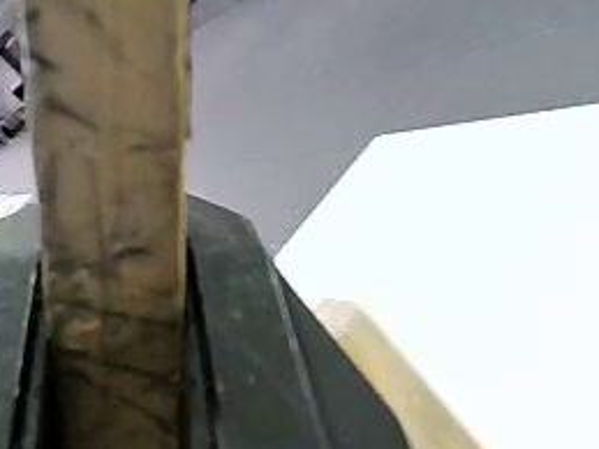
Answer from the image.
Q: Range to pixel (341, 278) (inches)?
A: 26.6 inches
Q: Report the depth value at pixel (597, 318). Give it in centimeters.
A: 46.3 centimeters
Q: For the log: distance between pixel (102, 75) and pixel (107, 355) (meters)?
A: 0.028 meters
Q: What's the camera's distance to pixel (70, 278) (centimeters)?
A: 6.4 centimeters
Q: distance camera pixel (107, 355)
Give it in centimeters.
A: 6.8 centimeters
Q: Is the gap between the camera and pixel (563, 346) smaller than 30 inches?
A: yes
